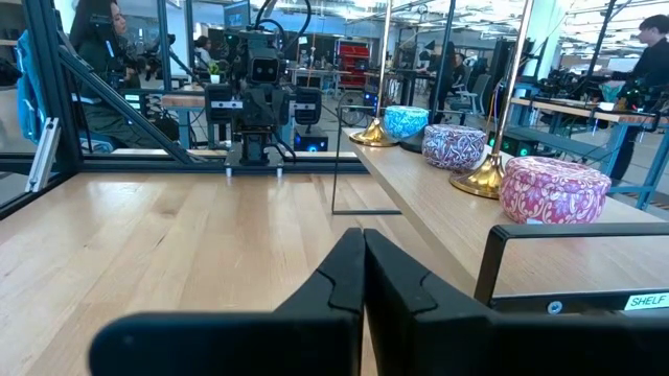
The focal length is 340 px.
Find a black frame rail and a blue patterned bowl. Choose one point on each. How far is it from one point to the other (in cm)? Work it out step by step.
Black frame rail: at (596, 301), depth: about 16.0 cm
Blue patterned bowl: at (405, 119), depth: about 45.3 cm
Gap across the image: about 14.7 cm
Depth gap = 45.3 - 16.0 = 29.3 cm
Straight-line distance = sqrt(gap across the image^2 + depth gap^2) = sqrt(14.7^2 + 29.3^2) = 32.8 cm
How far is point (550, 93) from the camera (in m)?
3.45
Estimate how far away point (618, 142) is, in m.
2.93
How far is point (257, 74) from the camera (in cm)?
55.8
